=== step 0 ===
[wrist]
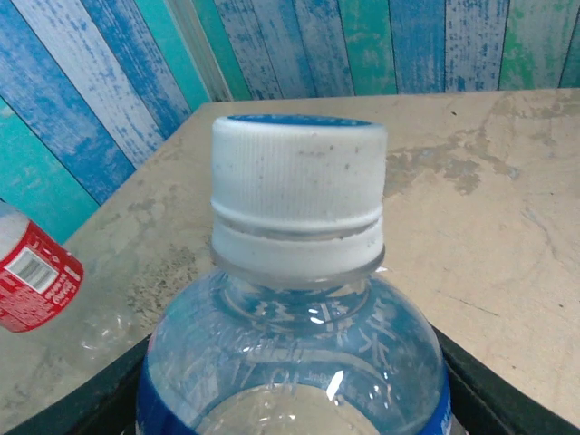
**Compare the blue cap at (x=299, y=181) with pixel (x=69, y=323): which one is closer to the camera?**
The blue cap at (x=299, y=181).

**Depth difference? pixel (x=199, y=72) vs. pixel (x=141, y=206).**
22 cm.

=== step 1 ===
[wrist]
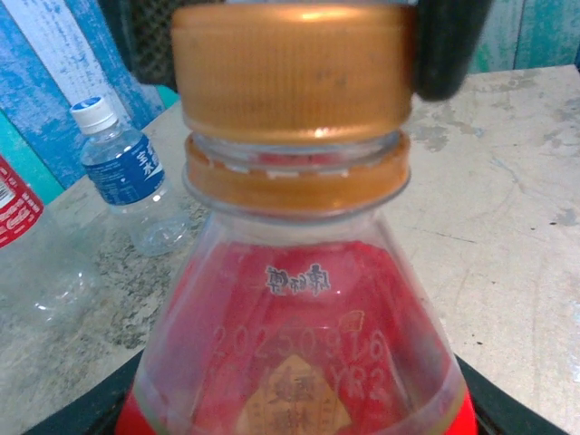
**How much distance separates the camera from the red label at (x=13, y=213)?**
25 cm.

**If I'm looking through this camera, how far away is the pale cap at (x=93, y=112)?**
29 cm.

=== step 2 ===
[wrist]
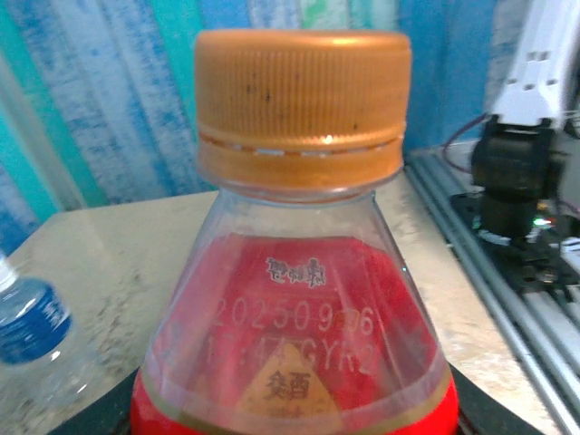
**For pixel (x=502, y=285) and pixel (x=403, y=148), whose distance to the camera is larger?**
Pixel (x=403, y=148).

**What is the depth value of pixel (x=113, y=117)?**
69 cm.

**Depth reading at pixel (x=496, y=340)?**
33 cm.

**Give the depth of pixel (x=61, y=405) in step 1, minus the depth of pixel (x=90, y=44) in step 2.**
-36 cm.

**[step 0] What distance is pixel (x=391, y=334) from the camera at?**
7 cm.

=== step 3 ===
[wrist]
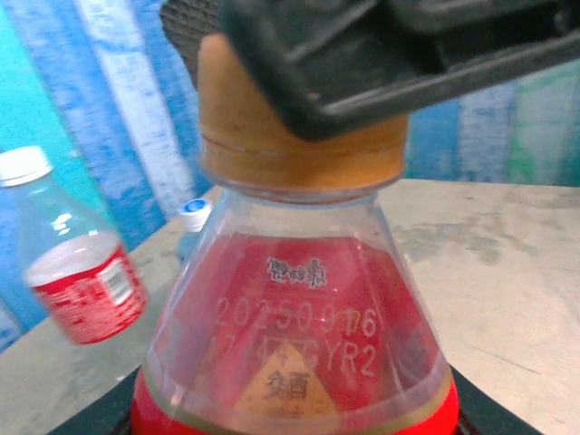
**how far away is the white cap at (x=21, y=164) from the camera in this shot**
23 cm.

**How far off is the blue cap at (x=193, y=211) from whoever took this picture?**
34 cm.

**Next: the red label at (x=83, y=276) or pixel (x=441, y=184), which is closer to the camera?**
The red label at (x=83, y=276).

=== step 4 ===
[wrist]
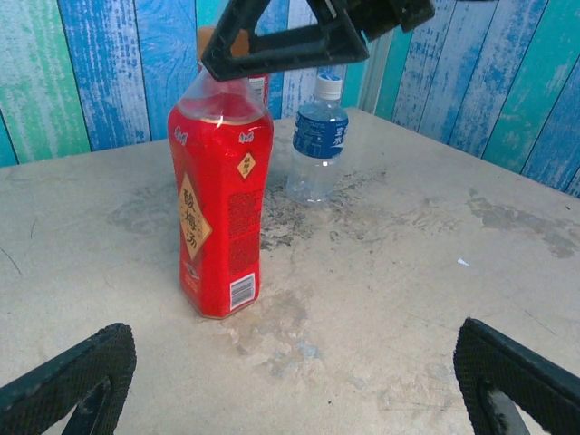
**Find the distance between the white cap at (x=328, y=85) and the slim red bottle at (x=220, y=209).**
23 cm.

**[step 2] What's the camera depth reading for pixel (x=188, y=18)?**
59 cm.

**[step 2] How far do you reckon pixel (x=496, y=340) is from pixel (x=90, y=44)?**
75 cm.

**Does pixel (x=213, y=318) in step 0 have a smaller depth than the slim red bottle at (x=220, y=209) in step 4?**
Yes.

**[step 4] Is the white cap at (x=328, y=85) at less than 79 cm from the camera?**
Yes.

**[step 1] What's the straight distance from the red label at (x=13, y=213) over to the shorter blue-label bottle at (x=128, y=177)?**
9 cm.

